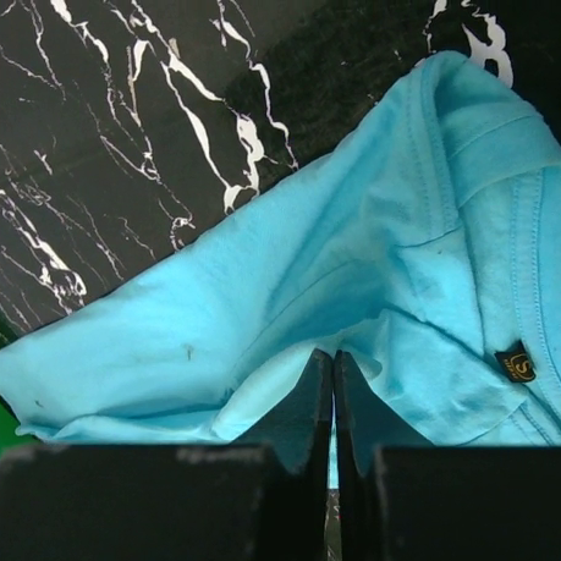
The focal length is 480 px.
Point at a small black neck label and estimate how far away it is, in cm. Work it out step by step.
Position in the image: (513, 361)
Edges: (509, 350), (523, 382)
Apparent size = sqrt((523 - 509)**2 + (382 - 350)**2) = 35 px
Real size ~ 1.6 cm
Depth = focal length * real size / apparent size = 480 * 1.6 / 35 = 21.9 cm
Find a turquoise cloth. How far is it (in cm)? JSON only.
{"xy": [413, 251], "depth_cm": 19.2}
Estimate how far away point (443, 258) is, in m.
0.188
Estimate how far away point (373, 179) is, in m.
0.187
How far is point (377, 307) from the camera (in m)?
0.220
